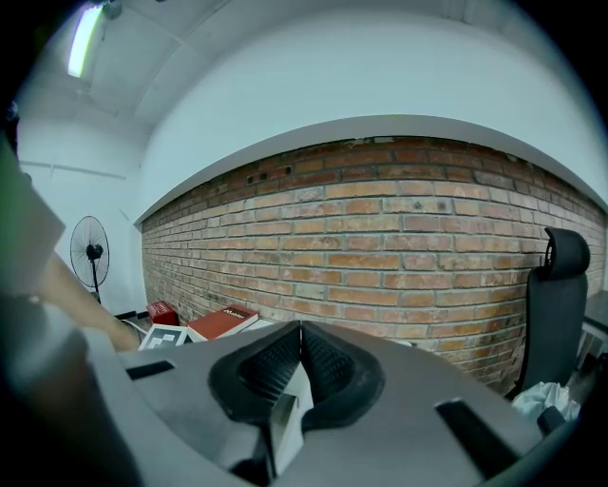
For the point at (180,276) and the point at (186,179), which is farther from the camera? point at (180,276)
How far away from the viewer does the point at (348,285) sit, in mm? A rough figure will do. 443
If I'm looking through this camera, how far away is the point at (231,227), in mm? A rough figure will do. 627
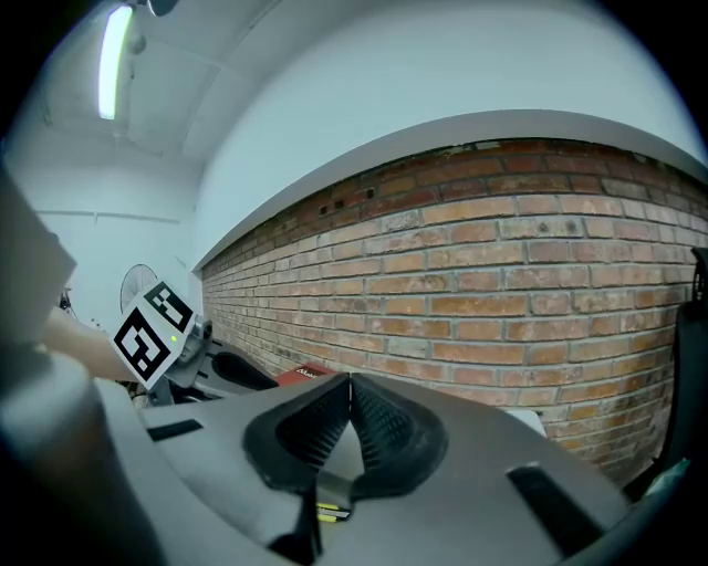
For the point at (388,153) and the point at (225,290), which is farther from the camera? point at (225,290)
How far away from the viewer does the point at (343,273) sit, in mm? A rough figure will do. 530
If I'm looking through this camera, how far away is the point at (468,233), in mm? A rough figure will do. 341
